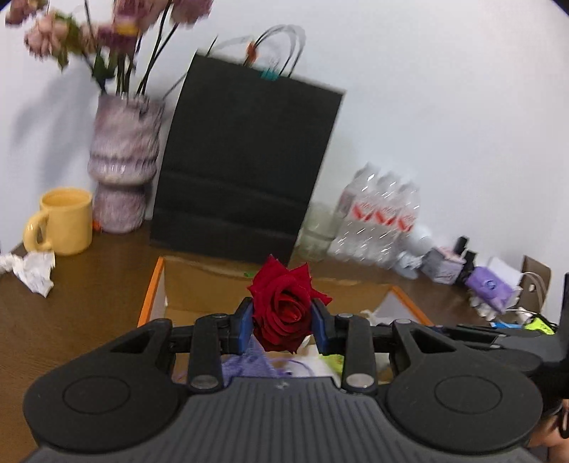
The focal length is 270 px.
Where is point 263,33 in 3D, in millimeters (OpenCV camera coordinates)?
(-35, -383, 389)

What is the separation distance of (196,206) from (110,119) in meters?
0.21

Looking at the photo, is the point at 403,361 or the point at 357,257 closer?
the point at 403,361

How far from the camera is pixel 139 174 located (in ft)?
1.27

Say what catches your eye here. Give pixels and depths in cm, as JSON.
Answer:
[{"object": "yellow mug", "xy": [66, 221], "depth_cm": 28.9}, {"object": "open cardboard box", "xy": [199, 281], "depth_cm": 29.9}]

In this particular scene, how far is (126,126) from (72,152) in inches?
9.25

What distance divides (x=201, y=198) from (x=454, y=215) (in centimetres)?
69.9

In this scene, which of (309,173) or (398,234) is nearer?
(309,173)

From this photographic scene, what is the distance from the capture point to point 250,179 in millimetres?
420

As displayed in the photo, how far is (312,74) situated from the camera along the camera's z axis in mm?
461

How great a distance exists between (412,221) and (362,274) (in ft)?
0.59

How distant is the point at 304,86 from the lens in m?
0.37

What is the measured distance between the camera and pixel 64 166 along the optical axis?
1.406ft

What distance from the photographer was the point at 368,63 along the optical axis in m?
0.46

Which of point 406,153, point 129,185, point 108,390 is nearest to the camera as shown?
point 108,390

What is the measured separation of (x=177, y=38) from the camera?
37.9cm

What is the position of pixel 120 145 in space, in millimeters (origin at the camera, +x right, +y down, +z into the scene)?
(-254, -145, 342)

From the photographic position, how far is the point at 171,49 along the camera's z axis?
1.268 ft
